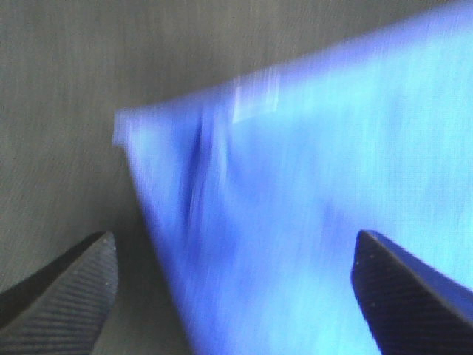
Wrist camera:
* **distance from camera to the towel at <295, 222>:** 181 mm
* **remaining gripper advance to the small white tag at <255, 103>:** 86 mm
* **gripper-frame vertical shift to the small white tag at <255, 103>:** up 34 mm
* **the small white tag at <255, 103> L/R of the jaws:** right
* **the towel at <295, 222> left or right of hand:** right
